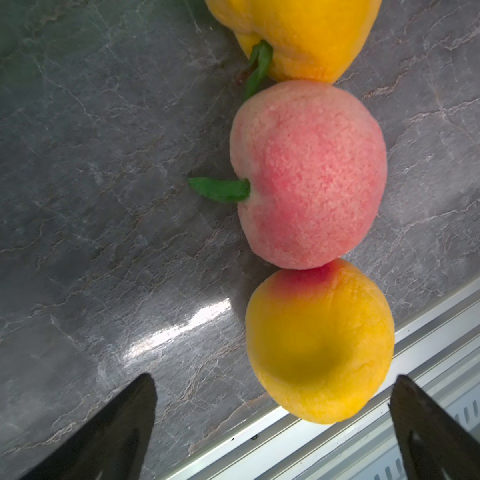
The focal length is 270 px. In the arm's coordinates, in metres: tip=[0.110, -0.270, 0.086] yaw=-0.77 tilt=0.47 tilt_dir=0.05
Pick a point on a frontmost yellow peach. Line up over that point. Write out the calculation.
Frontmost yellow peach: at (319, 340)
Going straight down, the gripper lands at: (244, 339)
Error right in the picture ~ 0.026 m
Error up in the picture ~ 0.007 m
Picture right, in the arm's axes = (cos(yaw), sin(yaw)) = (cos(-0.77), sin(-0.77)) = (0.718, -0.696)
Picture up, in the arm's axes = (-sin(yaw), cos(yaw)) = (0.696, 0.718)
Move = error right * picture right + error up * picture up = 0.026 * (0.718, -0.696) + 0.007 * (0.696, 0.718) = (0.024, -0.013) m
Target = tip + move = (0.110, -0.270) + (0.024, -0.013) = (0.134, -0.283) m
Length of the move = sqrt(0.024**2 + (-0.013)**2) = 0.027 m
Lined up before moving (within 0.02 m)? 0.027 >= 0.02, so no
